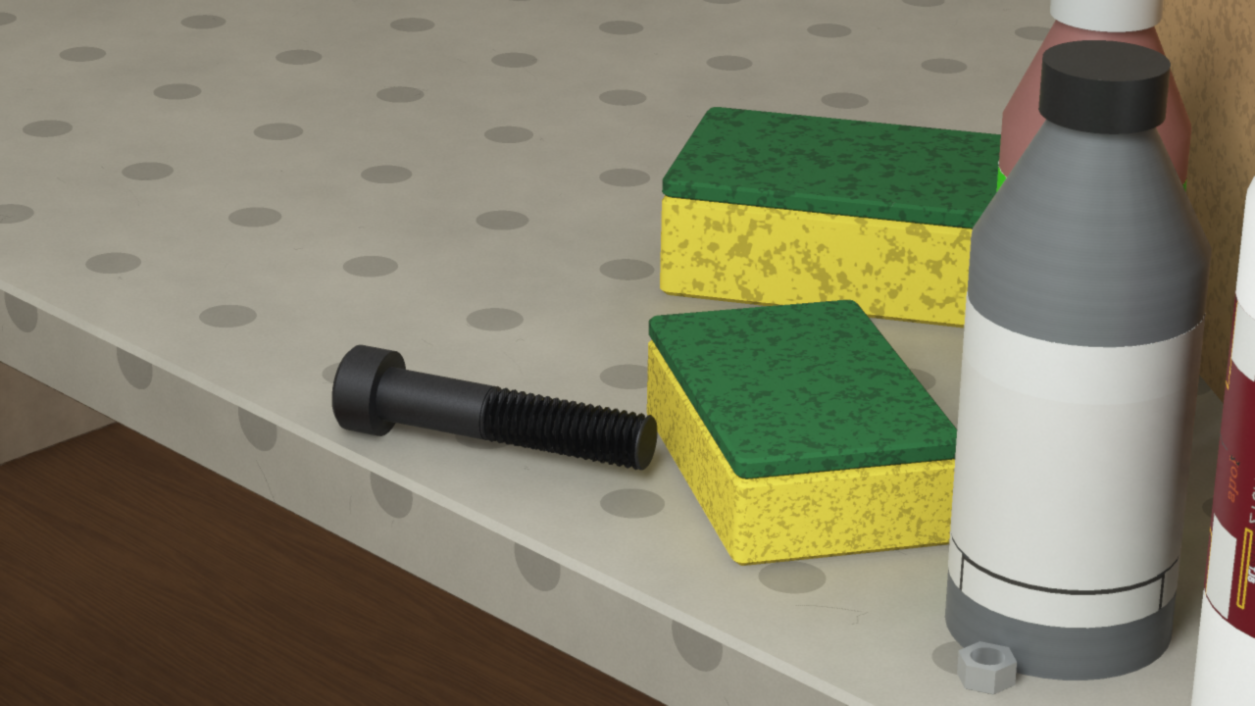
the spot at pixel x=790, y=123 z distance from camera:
100.6 cm
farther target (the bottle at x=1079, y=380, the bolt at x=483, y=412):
the bolt
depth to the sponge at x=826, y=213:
94.9 cm
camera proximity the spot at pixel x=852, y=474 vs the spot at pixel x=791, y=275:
the spot at pixel x=852, y=474
